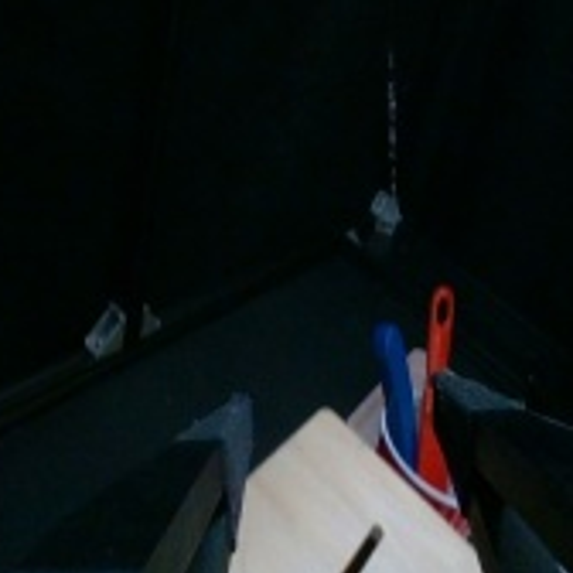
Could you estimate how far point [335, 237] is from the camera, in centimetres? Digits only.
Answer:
86.1
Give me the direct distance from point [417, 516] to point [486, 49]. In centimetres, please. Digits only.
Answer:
68.4
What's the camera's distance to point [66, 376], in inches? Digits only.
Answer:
20.3
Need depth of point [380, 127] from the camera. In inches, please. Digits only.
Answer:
33.2
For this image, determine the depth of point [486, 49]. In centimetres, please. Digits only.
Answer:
84.5
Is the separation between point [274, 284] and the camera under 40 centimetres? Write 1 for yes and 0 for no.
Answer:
0
